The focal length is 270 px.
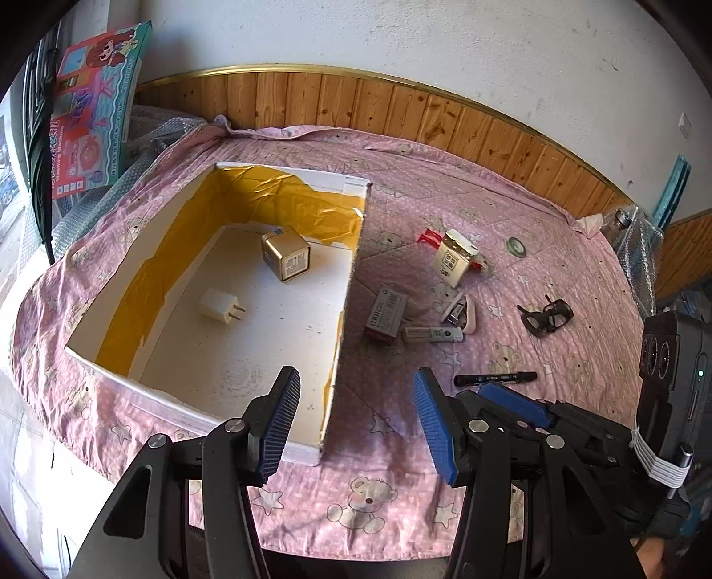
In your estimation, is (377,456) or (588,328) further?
(588,328)

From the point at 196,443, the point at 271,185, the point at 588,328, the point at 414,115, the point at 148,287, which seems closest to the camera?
the point at 196,443

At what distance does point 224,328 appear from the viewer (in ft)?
0.967

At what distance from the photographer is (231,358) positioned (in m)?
0.274

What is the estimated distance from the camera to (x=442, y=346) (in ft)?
1.089

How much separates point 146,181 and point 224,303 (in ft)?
1.529

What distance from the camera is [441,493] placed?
218 mm

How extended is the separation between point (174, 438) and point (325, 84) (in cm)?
77.6

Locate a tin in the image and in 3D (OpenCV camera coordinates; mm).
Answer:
[286, 256], at (-85, -55, 323)

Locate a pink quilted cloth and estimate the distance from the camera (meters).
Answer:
(445,178), 0.647 meters

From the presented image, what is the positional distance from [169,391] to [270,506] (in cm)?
15.9

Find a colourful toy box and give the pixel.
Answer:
(94, 112)

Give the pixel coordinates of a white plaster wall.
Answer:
[445, 49]

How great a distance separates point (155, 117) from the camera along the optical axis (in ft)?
1.507

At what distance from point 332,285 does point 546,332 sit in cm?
36.0

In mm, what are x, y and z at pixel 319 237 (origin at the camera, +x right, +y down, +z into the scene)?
(-54, -97, 399)

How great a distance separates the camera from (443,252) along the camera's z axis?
384mm

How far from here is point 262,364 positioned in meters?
0.278

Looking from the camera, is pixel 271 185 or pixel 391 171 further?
pixel 391 171

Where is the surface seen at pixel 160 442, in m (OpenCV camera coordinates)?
(-0.061, 0.044, 0.061)

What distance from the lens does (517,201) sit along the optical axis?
2.232ft

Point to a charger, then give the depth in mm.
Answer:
[220, 305], 291 mm
